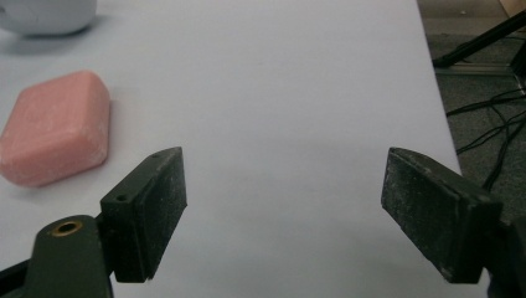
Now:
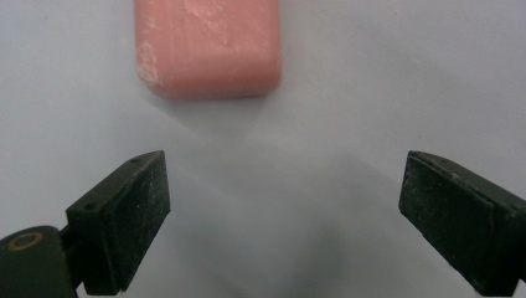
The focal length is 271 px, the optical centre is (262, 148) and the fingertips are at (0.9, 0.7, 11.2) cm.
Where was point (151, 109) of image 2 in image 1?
[14, 201]
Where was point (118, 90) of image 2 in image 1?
out of view
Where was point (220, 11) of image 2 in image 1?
[49, 117]
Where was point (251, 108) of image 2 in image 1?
[91, 178]
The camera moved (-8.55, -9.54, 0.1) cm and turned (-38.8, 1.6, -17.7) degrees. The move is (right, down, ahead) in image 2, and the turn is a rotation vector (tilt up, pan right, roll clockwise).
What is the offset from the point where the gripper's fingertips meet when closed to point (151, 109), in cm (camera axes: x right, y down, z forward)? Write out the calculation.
Same point in image 1: (14, 201)
Lens distortion: small
Without the rotation = (14, 201) rotated by (38.8, -1.6, 17.7) degrees = (-33, -102)
Parallax in y = -102 - 109 = -211 px
Pixels from centre = -102 - 148 = -250 px
Depth = (focal length * move down - pixels from centre * move ahead) / parallax = (271 * (-9.54) - (-250) * 0.1) / (-211) = (-2585.34 - (-25)) / (-211) = -2560.34 / (-211) = 12.1 cm
Right of the camera = (x - centre x) * depth / focal length = (151 - 262) * 12.1 / 271 = -5.0 cm
Down from the camera = (y - centre y) * depth / focal length = (109 - 148) * 12.1 / 271 = -1.7 cm
Offset = (right, down, depth) - fingertips = (-5.0, -1.7, 12.1) - (0.9, 0.7, 11.2) = (-5.9, -2.4, 0.9) cm
Would the fingertips close on that exact spot? no
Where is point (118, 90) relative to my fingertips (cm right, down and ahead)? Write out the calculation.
Same point in image 1: out of view, so can't triangulate
Estimated depth: about 12.2 cm
Right of the camera = (x - centre x) * depth / focal length = (118 - 262) * 12.2 / 271 = -6.5 cm
Down from the camera = (y - centre y) * depth / focal length = (90 - 148) * 12.2 / 271 = -2.6 cm
Offset = (right, down, depth) - fingertips = (-6.5, -2.6, 12.2) - (0.9, 0.7, 11.2) = (-7.4, -3.3, 1.0) cm
Would the fingertips close on that exact spot? no
